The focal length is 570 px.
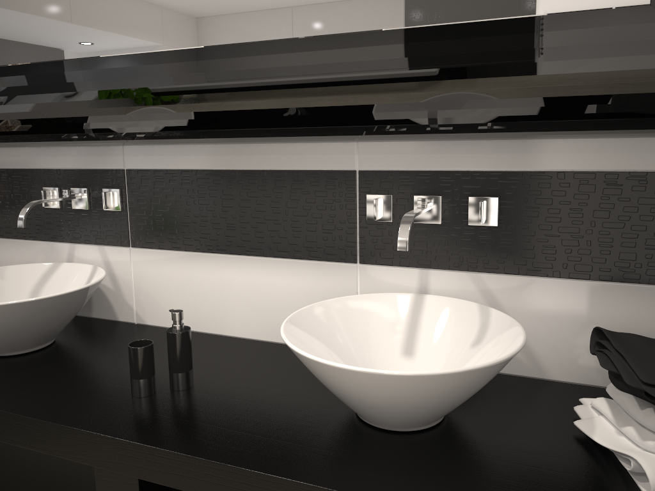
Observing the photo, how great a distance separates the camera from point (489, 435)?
4.07ft

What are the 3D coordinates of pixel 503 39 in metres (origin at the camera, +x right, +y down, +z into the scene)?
(0.37, -0.40, 1.20)

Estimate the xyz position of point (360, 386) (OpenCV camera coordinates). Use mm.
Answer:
(65, 315, 1117)

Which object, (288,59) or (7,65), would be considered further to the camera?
(7,65)

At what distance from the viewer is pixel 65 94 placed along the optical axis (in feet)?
5.60

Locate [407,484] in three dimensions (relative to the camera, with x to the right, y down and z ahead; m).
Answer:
(0.15, 0.49, 1.07)

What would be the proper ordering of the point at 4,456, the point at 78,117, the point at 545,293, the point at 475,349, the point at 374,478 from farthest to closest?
the point at 4,456, the point at 78,117, the point at 545,293, the point at 475,349, the point at 374,478

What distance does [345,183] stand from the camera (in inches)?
65.5

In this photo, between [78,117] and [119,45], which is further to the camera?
[78,117]

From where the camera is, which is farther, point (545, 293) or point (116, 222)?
point (116, 222)

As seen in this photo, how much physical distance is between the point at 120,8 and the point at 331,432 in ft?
4.09

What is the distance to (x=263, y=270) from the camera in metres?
1.81

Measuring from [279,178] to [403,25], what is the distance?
64cm

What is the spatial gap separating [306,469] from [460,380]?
354 millimetres

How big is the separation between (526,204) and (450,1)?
557 millimetres

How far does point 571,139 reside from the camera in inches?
55.6

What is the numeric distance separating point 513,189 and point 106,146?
54.0 inches

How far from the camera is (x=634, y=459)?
3.45 ft

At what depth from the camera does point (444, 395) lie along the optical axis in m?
1.12

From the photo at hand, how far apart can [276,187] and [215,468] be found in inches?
33.8

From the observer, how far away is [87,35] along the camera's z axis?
5.32 feet

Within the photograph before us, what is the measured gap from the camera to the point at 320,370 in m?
1.16

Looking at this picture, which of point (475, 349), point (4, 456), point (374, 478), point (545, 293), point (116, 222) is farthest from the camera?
point (4, 456)
